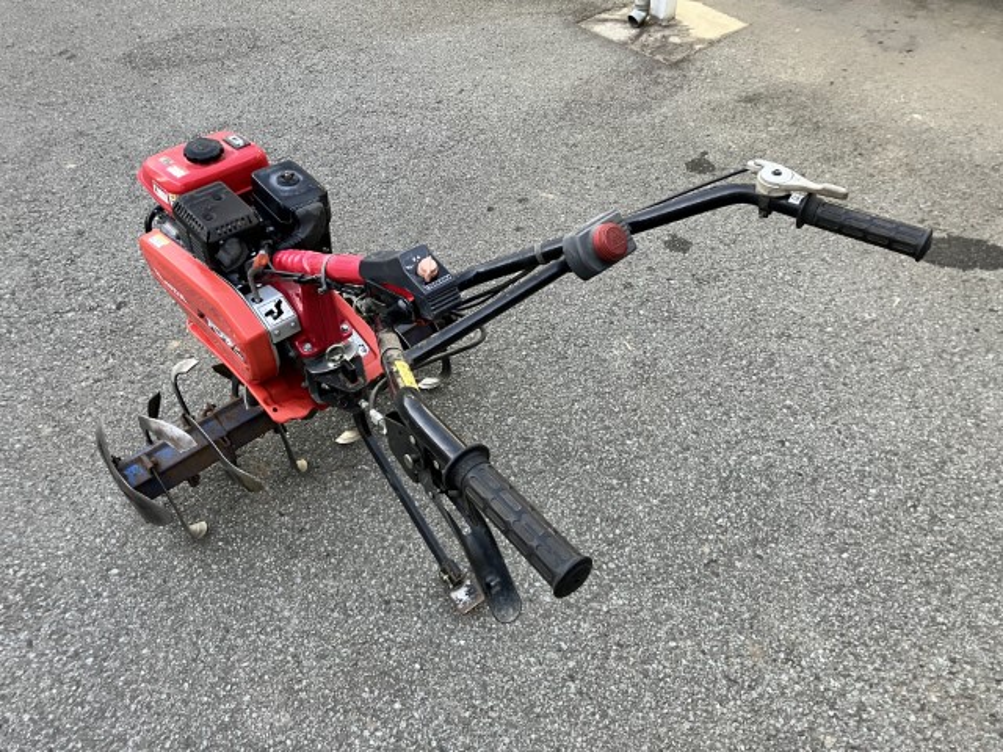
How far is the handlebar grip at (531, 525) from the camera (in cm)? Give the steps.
Endpoints: (459, 464), (581, 585)
Physical size ≈ 13.0 cm
Size in pixels = √((581 - 459)² + (585 - 464)²) = 172 px
Focal length ≈ 810 px
Distance = focal length · physical size / size in pixels = 810 · 13.0 / 172 = 61.2 cm
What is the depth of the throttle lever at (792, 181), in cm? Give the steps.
Endpoints: (747, 169), (847, 190)
Physical size ≈ 11.4 cm
Size in pixels = √((847 - 747)² + (190 - 169)²) = 102 px
Distance = focal length · physical size / size in pixels = 810 · 11.4 / 102 = 90.5 cm
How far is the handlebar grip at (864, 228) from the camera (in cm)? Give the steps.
Endpoints: (801, 207), (930, 248)
Physical size ≈ 14.4 cm
Size in pixels = √((930 - 801)² + (248 - 207)²) = 135 px
Distance = focal length · physical size / size in pixels = 810 · 14.4 / 135 = 86.4 cm
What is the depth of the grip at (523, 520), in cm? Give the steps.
Endpoints: (467, 459), (581, 586)
Physical size ≈ 12.9 cm
Size in pixels = √((581 - 467)² + (586 - 459)²) = 171 px
Distance = focal length · physical size / size in pixels = 810 · 12.9 / 171 = 61.1 cm
